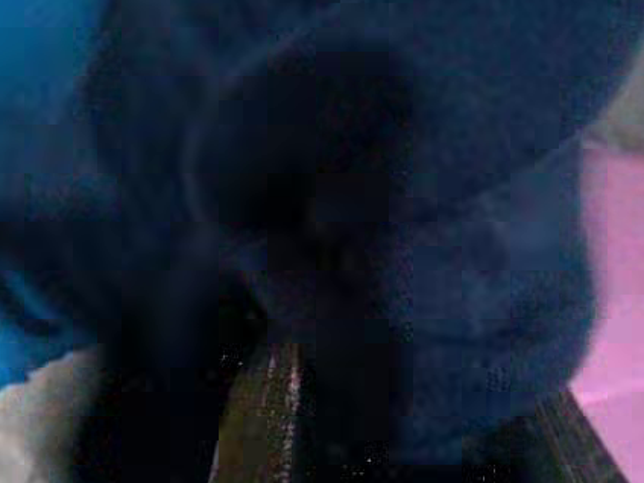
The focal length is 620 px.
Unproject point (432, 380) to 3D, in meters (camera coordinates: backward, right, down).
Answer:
(-0.060, 0.011, 0.013)

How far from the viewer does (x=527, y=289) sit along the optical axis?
59 mm

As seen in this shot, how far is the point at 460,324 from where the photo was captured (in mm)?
59

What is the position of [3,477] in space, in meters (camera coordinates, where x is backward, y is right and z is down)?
(-0.790, -0.409, 0.304)

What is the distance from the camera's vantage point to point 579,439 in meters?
0.06

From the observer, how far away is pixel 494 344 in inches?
2.31

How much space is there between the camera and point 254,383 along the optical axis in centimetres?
6.5

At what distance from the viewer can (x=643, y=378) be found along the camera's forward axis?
43.0cm

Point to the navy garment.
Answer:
(438, 110)

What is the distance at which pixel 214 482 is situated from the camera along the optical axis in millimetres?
61

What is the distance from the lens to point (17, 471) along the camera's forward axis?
79.6cm
